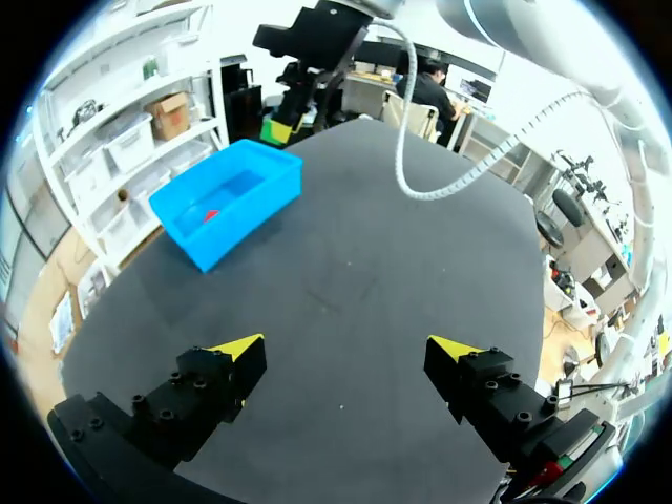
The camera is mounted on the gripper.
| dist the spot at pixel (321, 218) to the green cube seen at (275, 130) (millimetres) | 174 |
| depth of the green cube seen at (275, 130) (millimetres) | 203 |
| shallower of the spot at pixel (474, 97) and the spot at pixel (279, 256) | spot at pixel (279, 256) |
